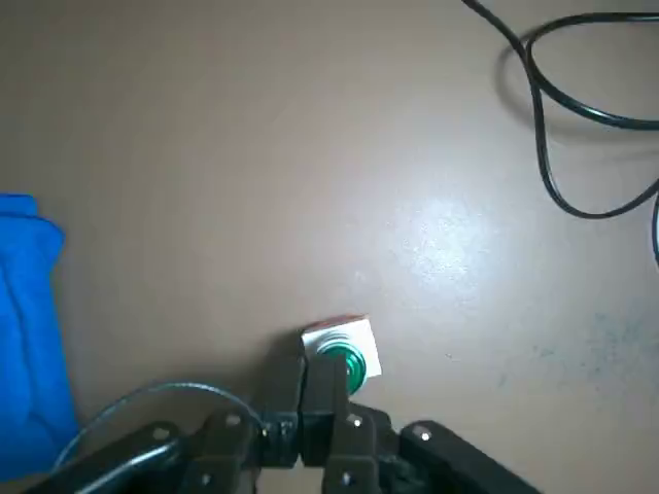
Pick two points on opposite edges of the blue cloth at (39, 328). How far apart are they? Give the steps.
Physical size ~ 15.9 cm
Opposite edges: (39, 215), (39, 471)
Apparent size = 471 - 215 = 256 px
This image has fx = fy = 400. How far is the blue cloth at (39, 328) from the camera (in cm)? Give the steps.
Depth = focal length * physical size / apparent size = 400 * 15.9 / 256 = 24.8 cm
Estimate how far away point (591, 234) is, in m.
0.252
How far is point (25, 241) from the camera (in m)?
0.243
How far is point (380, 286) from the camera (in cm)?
25.6
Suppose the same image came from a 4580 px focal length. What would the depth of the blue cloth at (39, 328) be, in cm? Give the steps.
Depth = focal length * physical size / apparent size = 4580 * 15.9 / 256 = 284.5 cm
